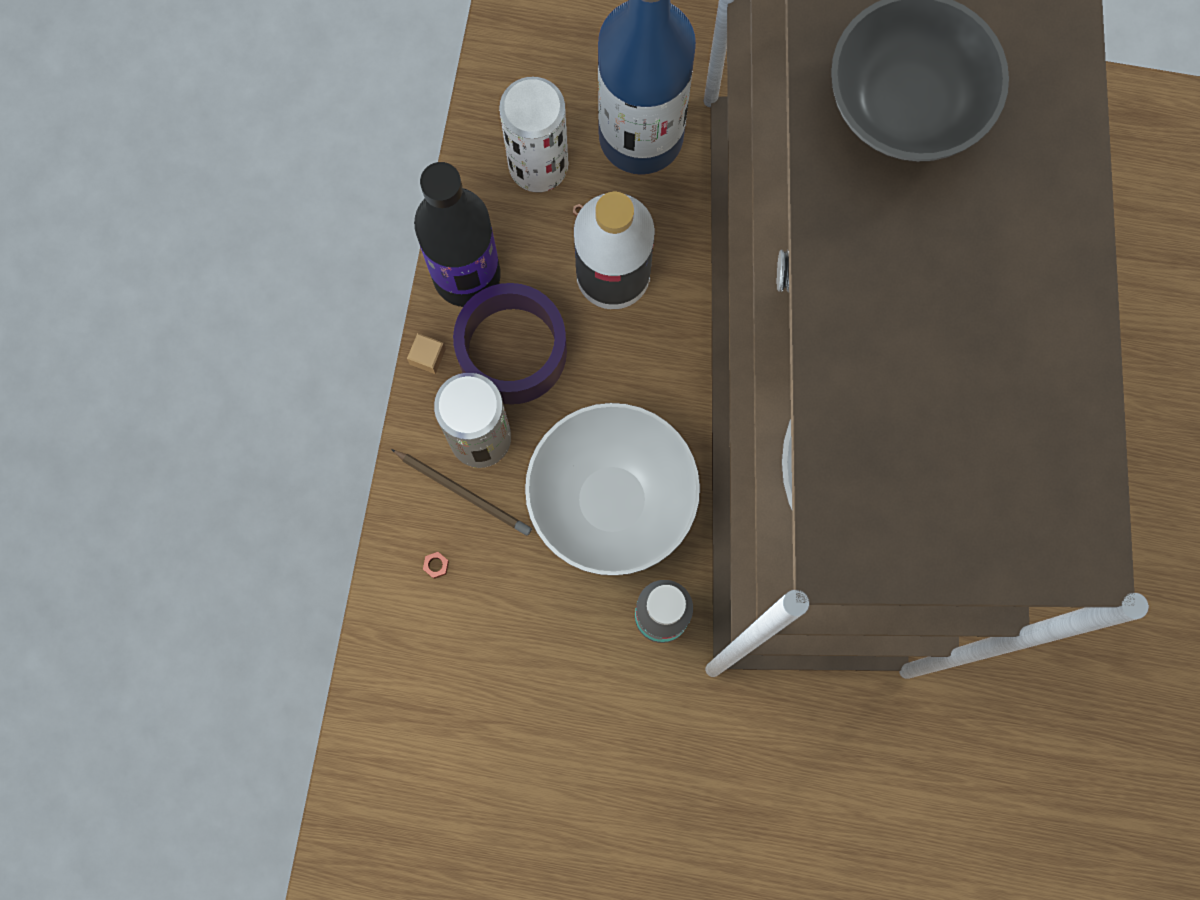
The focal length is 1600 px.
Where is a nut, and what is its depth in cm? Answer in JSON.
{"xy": [430, 559], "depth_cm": 134.9}
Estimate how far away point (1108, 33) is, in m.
2.45
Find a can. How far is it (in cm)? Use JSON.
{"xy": [473, 419], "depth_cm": 124.5}
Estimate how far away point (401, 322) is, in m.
2.37
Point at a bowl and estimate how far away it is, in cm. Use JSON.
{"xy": [612, 489], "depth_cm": 136.6}
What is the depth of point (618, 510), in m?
1.36
